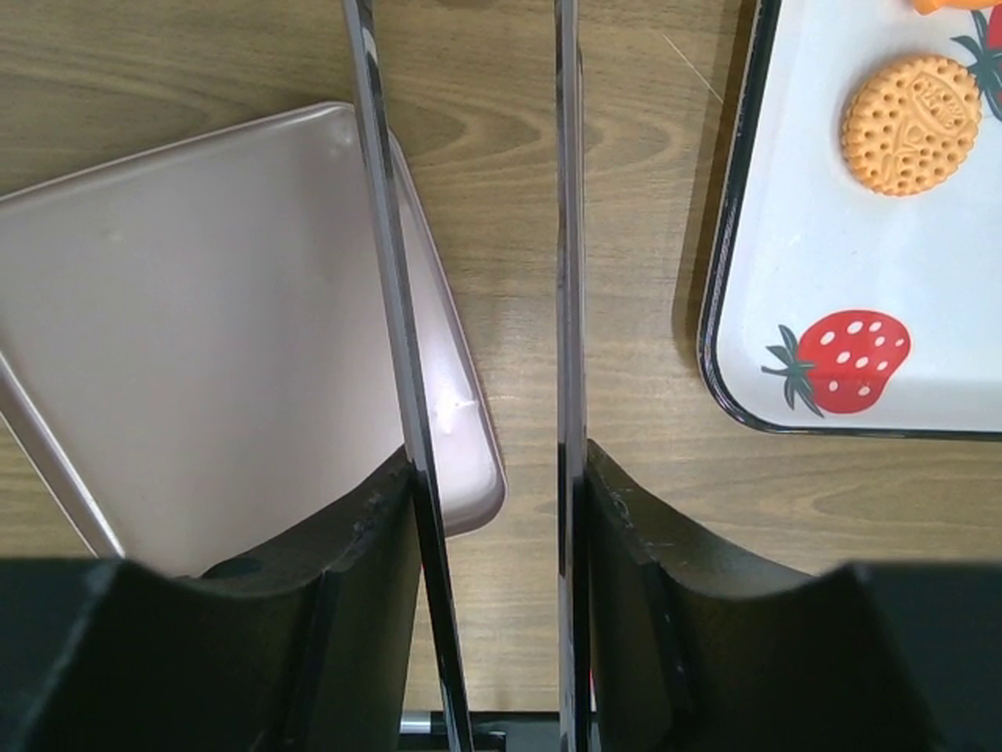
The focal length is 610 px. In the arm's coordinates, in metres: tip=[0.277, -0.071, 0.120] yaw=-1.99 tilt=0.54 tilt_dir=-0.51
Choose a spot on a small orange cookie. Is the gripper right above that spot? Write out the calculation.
Small orange cookie: at (910, 126)
Spot straight below the gripper: (486, 331)
Offset right in the picture ~ 0.154 m
Offset up in the picture ~ 0.079 m
Picture right, in the arm's axes = (cos(yaw), sin(yaw)) = (cos(-1.99), sin(-1.99)) = (-0.407, -0.913)
Picture up, in the arm's axes = (-sin(yaw), cos(yaw)) = (0.913, -0.407)
Move = offset right * picture right + offset up * picture up = 0.154 * (-0.407, -0.913) + 0.079 * (0.913, -0.407) = (0.009, -0.173) m
Target = tip + move = (0.277, -0.071) + (0.009, -0.173) = (0.286, -0.244) m
Distance to move = sqrt(0.009**2 + (-0.173)**2) = 0.173 m
Lined up (within 0.02 m)? 0.173 >= 0.02, so no
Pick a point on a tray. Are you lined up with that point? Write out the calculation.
Tray: at (199, 392)
Spot straight below the gripper: (486, 331)
Offset right in the picture ~ -0.122 m
Offset up in the picture ~ -0.024 m
Picture right, in the arm's axes = (cos(yaw), sin(yaw)) = (cos(-1.99), sin(-1.99)) = (-0.407, -0.913)
Picture up, in the arm's axes = (-sin(yaw), cos(yaw)) = (0.913, -0.407)
Move = offset right * picture right + offset up * picture up = -0.122 * (-0.407, -0.913) + (-0.024) * (0.913, -0.407) = (0.028, 0.121) m
Target = tip + move = (0.277, -0.071) + (0.028, 0.121) = (0.305, 0.050) m
Distance to move = sqrt(0.028**2 + 0.121**2) = 0.124 m
Lined up (within 0.02 m)? 0.124 >= 0.02, so no
